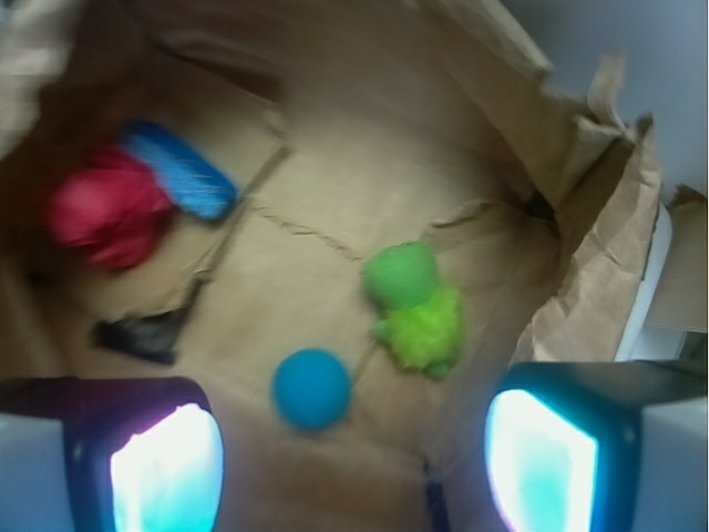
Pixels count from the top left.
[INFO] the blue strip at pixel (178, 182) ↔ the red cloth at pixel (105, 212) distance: 3.9 cm
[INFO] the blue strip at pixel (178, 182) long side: 6.8 cm
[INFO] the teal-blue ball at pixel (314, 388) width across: 4.0 cm
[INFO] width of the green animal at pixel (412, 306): 3.9 cm
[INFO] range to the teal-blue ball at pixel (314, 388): 17.7 cm
